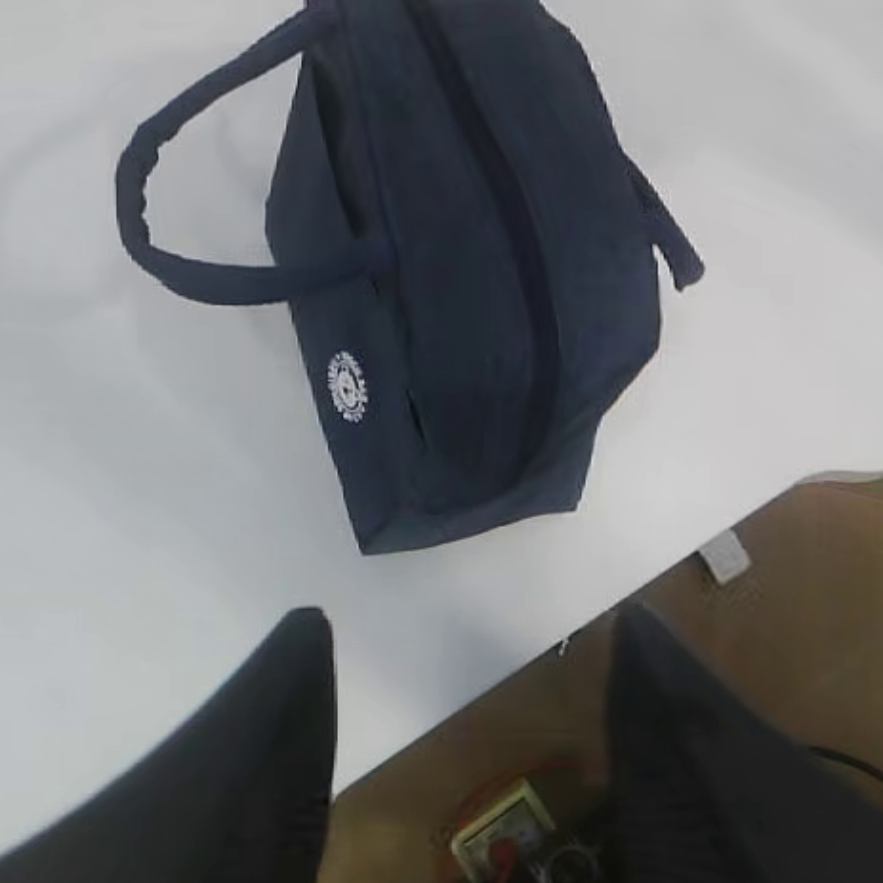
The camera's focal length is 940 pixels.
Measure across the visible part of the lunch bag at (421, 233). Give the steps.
True size ≈ 23.0 cm
Endpoints: (266, 36), (590, 449)
Size in the image = sqrt((590 - 266)^2 + (449 - 36)^2) = 525 px
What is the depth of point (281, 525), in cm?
45.9
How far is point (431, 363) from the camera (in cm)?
35.8
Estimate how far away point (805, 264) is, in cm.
59.0
